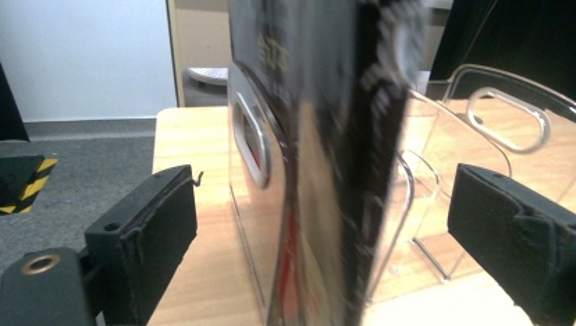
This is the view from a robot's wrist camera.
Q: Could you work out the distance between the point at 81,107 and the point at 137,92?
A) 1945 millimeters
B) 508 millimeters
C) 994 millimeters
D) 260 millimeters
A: D
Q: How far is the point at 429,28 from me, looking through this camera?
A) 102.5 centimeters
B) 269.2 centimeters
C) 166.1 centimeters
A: C
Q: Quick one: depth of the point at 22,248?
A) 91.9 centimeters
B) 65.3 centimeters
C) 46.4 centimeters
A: A
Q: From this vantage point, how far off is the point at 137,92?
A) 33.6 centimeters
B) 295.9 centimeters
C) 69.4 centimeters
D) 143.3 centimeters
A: D
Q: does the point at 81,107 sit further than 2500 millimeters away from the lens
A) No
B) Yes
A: A
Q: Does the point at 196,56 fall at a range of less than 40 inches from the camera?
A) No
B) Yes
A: A
